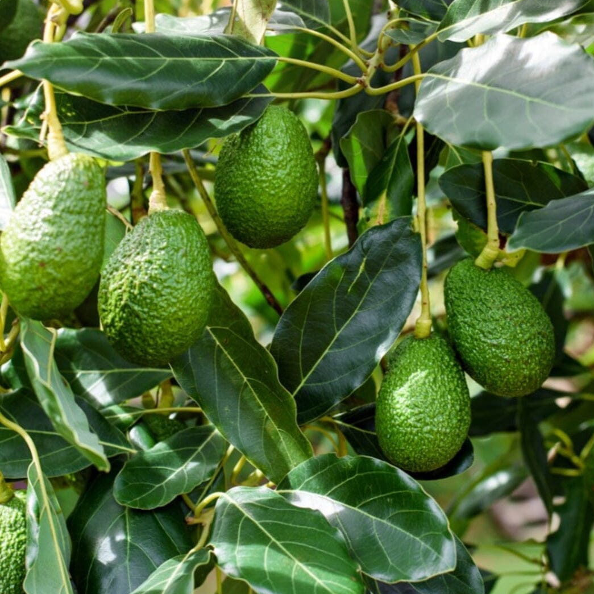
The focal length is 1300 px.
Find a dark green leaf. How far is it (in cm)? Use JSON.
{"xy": [150, 67], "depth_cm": 78.8}
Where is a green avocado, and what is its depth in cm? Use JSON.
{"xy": [157, 289], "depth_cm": 77.8}
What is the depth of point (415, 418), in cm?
85.4
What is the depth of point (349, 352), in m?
0.90
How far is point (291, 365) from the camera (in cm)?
91.4
